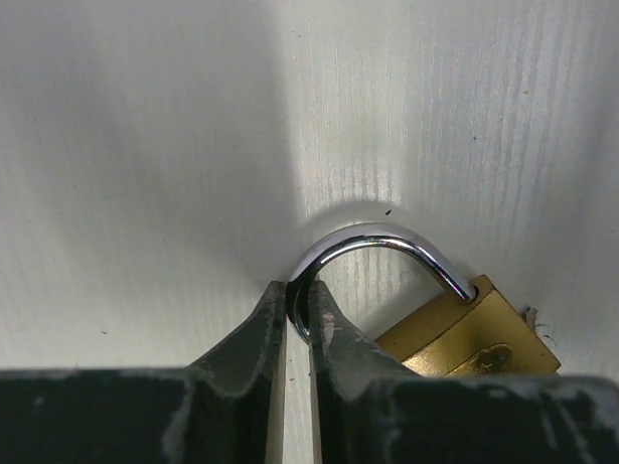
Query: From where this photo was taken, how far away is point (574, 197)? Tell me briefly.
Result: Around 14.4 centimetres.
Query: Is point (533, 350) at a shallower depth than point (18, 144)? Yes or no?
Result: No.
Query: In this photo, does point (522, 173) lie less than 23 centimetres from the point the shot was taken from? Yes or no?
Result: Yes.
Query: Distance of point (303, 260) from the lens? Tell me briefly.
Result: Somewhere near 14.4 centimetres.
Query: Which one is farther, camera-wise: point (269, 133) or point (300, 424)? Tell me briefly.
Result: Looks like point (300, 424).
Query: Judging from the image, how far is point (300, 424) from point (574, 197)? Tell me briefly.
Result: roughly 13.4 centimetres
